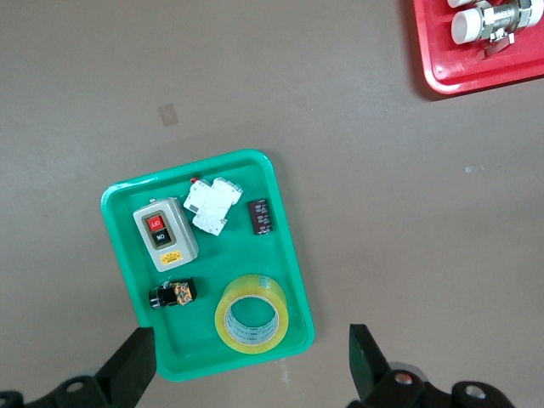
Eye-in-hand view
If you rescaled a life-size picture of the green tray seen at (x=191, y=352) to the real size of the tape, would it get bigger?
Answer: no
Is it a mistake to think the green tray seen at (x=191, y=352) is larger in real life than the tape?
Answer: no
